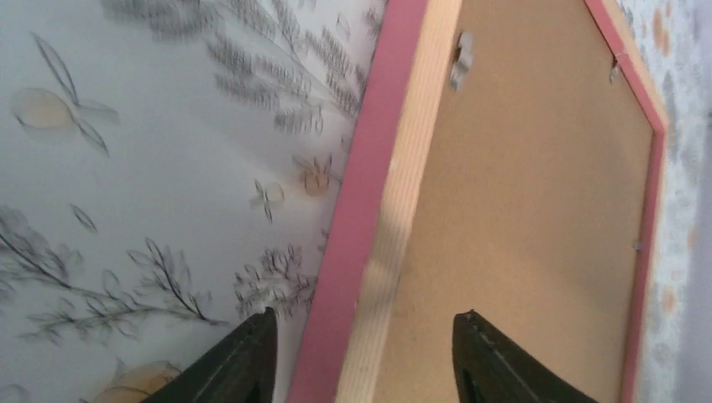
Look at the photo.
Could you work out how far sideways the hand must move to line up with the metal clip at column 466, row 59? 38 mm to the right
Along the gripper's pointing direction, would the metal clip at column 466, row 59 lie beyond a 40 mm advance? Yes
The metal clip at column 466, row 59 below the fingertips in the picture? No
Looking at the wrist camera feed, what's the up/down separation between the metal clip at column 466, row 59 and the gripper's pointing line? 62 mm up
